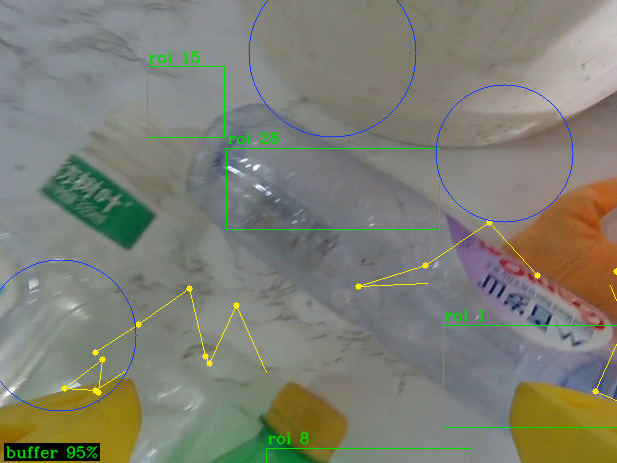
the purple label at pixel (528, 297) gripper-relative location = 0.063 m right, then 0.006 m up, then 0.036 m forward.
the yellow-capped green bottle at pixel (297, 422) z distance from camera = 0.144 m.
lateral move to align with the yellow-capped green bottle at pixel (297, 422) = 0.010 m left.
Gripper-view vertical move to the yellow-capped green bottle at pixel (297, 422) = Down.
